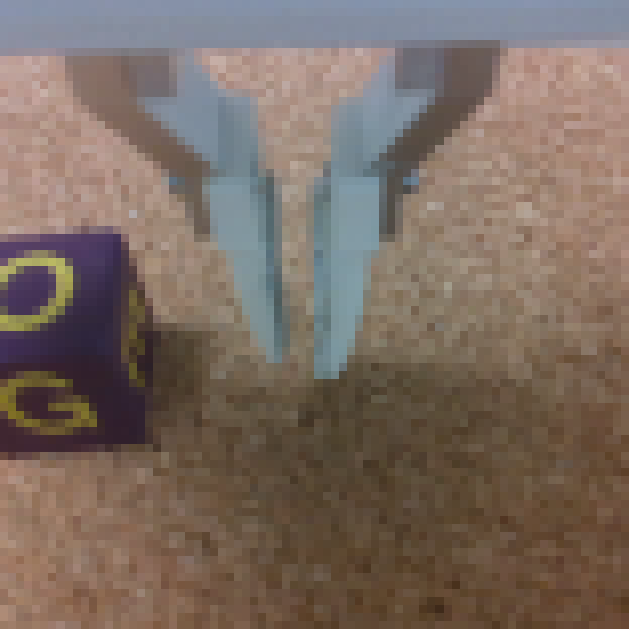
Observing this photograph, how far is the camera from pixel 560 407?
0.19 metres

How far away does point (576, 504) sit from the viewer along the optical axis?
17.7cm

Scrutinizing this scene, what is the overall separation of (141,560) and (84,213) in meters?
0.11

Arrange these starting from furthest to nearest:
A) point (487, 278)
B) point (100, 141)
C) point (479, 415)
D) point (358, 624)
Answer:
point (100, 141), point (487, 278), point (479, 415), point (358, 624)

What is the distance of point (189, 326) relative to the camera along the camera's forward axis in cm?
21.7

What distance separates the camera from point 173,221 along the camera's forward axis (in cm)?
24.3

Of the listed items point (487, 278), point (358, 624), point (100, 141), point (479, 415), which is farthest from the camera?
point (100, 141)

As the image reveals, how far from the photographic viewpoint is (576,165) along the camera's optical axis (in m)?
0.24

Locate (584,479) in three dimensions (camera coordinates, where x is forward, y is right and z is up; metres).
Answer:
(0.180, 0.057, -0.035)

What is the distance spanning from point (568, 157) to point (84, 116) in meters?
0.15

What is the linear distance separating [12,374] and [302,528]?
67 mm

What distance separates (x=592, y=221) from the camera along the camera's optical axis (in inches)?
8.94

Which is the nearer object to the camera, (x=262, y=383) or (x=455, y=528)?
(x=455, y=528)

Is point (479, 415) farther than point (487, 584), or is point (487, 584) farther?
point (479, 415)

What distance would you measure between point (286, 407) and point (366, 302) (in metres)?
0.04

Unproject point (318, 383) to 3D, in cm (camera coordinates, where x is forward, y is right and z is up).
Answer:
(20.2, 0.1, -1.6)

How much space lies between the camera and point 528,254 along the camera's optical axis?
0.728ft

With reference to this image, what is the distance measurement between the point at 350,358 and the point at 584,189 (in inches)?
3.36

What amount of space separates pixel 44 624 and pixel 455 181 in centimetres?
15.5

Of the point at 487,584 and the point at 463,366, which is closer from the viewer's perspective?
the point at 487,584

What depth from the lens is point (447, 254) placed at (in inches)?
8.86

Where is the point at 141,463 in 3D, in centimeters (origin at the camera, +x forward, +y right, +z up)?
(19.3, -3.9, -3.4)

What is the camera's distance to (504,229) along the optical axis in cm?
22.8
